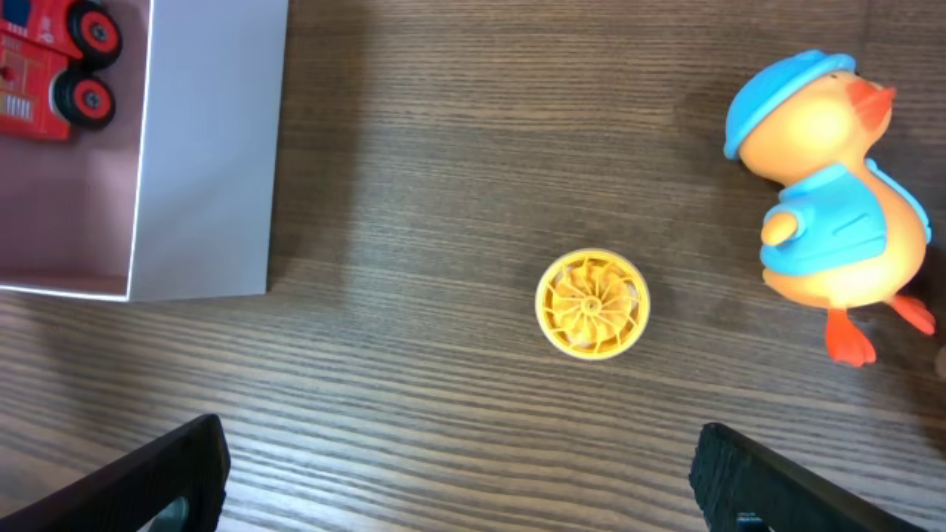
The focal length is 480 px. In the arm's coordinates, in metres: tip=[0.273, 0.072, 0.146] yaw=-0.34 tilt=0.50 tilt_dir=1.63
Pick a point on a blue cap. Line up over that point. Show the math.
Blue cap: at (795, 71)
Spot straight below the gripper: (532, 339)
Gap right in the image ≈ 0.107 m
Gap up in the image ≈ 0.115 m
Image right, in the arm's axes = (cos(yaw), sin(yaw)) = (cos(-0.34), sin(-0.34)) = (0.943, -0.333)
Image up, in the arm's axes = (-sin(yaw), cos(yaw)) = (0.333, 0.943)
Move = gap right * image right + gap up * image up = 0.107 * (0.943, -0.333) + 0.115 * (0.333, 0.943) = (0.139, 0.073) m
Target = tip + move = (0.273, 0.072) + (0.139, 0.073) = (0.412, 0.145) m
Length of the move = sqrt(0.139^2 + 0.073^2) = 0.157 m
Lined up to begin with (within 0.02 m)? 0.157 >= 0.02, so no
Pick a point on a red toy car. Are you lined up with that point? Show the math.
Red toy car: at (61, 37)
Spot straight below the gripper: (532, 339)
Gap right in the image ≈ -0.271 m
Gap up in the image ≈ 0.169 m
Image right, in the arm's axes = (cos(yaw), sin(yaw)) = (cos(-0.34), sin(-0.34)) = (0.943, -0.333)
Image up, in the arm's axes = (-sin(yaw), cos(yaw)) = (0.333, 0.943)
Move = gap right * image right + gap up * image up = -0.271 * (0.943, -0.333) + 0.169 * (0.333, 0.943) = (-0.199, 0.250) m
Target = tip + move = (0.273, 0.072) + (-0.199, 0.250) = (0.074, 0.322) m
Length of the move = sqrt((-0.199)^2 + 0.250^2) = 0.320 m
Lined up (within 0.02 m)? 0.320 >= 0.02, so no
